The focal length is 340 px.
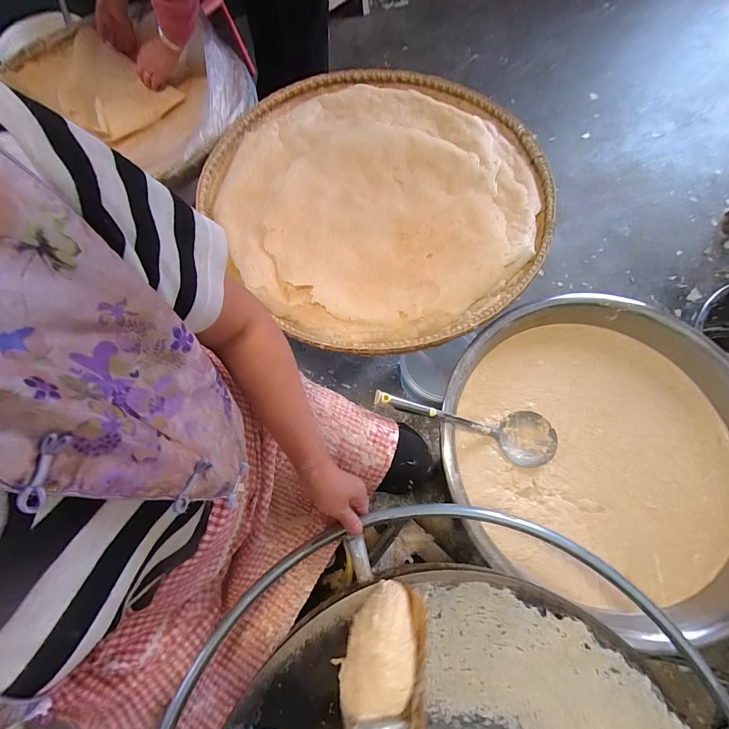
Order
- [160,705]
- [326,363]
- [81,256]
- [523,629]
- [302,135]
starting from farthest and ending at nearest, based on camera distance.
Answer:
[326,363], [302,135], [160,705], [523,629], [81,256]

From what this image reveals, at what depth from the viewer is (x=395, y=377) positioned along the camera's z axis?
106.6cm

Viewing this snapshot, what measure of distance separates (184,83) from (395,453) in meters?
1.21

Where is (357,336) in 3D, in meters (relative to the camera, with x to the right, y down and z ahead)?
(-0.014, -0.055, 0.672)

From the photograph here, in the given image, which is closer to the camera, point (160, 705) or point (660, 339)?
point (160, 705)

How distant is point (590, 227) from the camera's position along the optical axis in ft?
3.83

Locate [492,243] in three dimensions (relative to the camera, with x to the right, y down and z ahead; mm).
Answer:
(263, -249, 695)

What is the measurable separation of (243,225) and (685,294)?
137.0cm

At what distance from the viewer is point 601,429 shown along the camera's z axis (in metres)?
0.68

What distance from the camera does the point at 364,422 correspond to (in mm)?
549

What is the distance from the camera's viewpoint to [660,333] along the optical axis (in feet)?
2.19

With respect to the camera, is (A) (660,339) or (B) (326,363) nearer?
(A) (660,339)

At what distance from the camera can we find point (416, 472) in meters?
0.55

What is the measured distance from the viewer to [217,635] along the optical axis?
43.2cm

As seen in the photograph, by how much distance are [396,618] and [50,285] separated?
1.345 ft

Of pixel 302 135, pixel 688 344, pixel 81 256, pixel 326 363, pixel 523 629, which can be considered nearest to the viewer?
pixel 81 256

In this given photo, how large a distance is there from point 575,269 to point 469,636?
1.13 metres

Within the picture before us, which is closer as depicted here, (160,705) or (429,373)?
(160,705)

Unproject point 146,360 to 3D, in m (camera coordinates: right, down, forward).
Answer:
(-0.148, -0.003, 0.229)

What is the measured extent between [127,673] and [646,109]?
2.03 meters

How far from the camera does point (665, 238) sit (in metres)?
1.15

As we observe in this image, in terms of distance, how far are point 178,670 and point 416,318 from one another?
650 mm

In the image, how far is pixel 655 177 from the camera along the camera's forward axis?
1.20m
